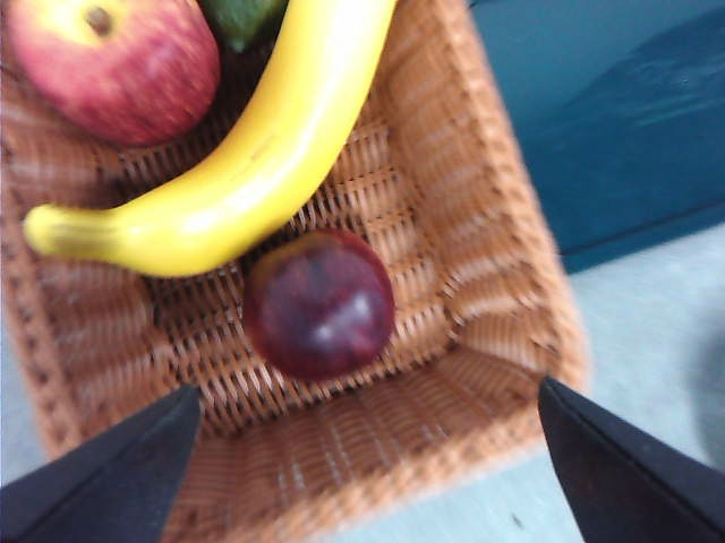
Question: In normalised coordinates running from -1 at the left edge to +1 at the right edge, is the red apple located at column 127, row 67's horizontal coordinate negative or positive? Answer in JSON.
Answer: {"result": "negative"}

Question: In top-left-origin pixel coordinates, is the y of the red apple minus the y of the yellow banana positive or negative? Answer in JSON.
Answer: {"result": "negative"}

